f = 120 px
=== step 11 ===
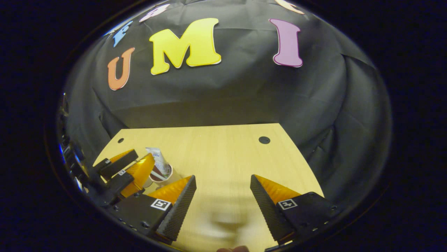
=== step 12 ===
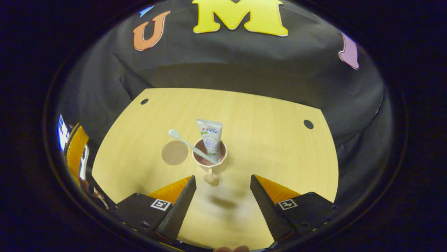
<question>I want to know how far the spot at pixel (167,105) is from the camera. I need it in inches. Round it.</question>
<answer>20in</answer>
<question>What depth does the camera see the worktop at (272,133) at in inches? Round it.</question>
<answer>15in</answer>
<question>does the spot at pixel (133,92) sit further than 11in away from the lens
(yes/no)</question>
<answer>Yes</answer>
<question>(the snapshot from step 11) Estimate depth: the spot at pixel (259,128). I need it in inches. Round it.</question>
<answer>22in</answer>
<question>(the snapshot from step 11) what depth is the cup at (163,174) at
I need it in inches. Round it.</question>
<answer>11in</answer>
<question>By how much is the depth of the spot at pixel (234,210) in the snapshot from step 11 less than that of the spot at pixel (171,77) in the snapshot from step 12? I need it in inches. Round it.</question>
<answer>11in</answer>
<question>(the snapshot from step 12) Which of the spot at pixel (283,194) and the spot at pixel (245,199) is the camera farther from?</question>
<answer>The spot at pixel (245,199)</answer>
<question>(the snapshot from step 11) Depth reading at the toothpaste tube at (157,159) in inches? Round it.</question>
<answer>10in</answer>
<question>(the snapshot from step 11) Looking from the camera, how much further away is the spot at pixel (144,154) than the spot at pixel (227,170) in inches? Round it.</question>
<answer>3in</answer>
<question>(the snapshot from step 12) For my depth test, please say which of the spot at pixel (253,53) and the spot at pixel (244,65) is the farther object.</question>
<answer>The spot at pixel (244,65)</answer>
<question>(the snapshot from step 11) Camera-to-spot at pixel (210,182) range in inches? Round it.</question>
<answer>13in</answer>
